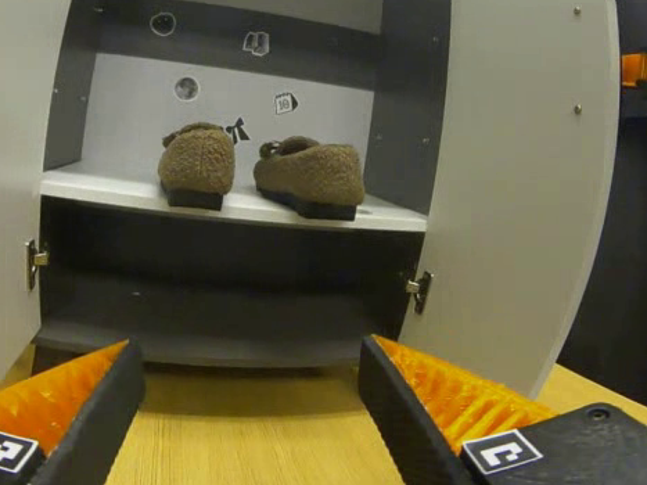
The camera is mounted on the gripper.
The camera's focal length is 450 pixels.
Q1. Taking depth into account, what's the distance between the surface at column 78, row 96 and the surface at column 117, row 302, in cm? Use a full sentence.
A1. Measured in 3D, the distance from the surface at column 78, row 96 to the surface at column 117, row 302 is 36.0 cm.

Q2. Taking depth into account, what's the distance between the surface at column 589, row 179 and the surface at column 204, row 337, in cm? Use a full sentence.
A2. Measured in 3D, the distance from the surface at column 589, row 179 to the surface at column 204, row 337 is 49.2 cm.

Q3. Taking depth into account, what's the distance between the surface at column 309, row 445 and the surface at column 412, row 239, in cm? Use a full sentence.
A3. Measured in 3D, the distance from the surface at column 309, row 445 to the surface at column 412, row 239 is 33.9 cm.

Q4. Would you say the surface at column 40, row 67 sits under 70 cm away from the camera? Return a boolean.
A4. True

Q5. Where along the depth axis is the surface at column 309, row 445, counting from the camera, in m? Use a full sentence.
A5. The distance from the camera to the surface at column 309, row 445 is 0.512 m.

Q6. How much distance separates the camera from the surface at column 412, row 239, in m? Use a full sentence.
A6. From the viewpoint of this photo, the surface at column 412, row 239 is 0.606 m away.

